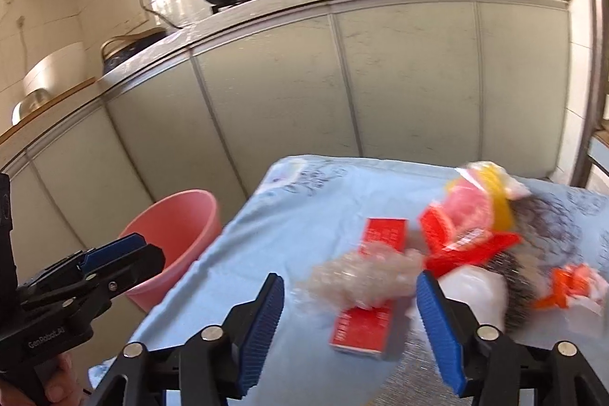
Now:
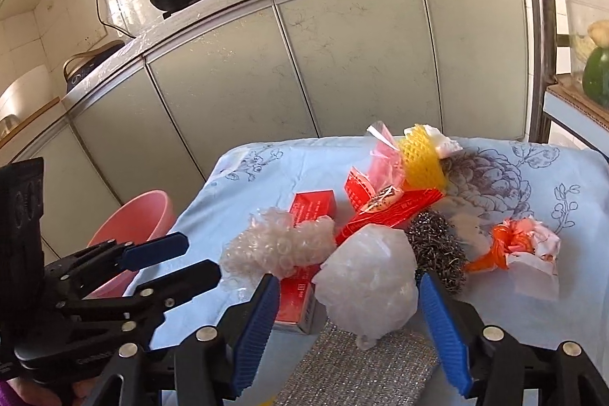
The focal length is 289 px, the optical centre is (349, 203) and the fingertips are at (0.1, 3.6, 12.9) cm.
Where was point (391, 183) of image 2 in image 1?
[477, 224]
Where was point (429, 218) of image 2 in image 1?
[505, 259]
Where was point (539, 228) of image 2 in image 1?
[594, 275]
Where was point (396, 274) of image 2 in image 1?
[495, 313]
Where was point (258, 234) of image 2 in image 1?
[357, 265]
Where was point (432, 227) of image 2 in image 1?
[508, 267]
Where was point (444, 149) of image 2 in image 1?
[515, 191]
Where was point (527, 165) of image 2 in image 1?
[578, 212]
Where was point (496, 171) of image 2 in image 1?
[552, 215]
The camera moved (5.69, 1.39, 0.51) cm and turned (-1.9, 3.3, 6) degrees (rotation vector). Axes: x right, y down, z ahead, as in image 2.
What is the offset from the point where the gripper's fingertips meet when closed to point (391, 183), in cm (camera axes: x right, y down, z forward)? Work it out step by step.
Same point in image 1: (477, 224)
Lens distortion: too large to triangulate
Depth by eye: about 21.4 cm
Right of the camera = (x - centre x) * depth / focal length = (391 - 349) * 21.4 / 289 = 3.1 cm
Down from the camera = (y - centre y) * depth / focal length = (183 - 203) * 21.4 / 289 = -1.5 cm
Offset = (right, down, depth) - fingertips = (3.1, -1.5, 21.4) - (0.1, 3.6, 12.9) = (3.0, -5.1, 8.5) cm
Would the fingertips close on that exact spot? no
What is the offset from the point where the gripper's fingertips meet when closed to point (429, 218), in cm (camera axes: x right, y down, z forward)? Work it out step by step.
Same point in image 1: (505, 259)
Lens distortion: too large to triangulate
Depth by eye: about 20.0 cm
Right of the camera: about 5.7 cm
Down from the camera: about 1.0 cm
Offset = (right, down, depth) - fingertips = (5.7, 1.0, 20.0) - (0.1, 3.6, 12.9) = (5.6, -2.6, 7.1) cm
Would the fingertips close on that exact spot? no
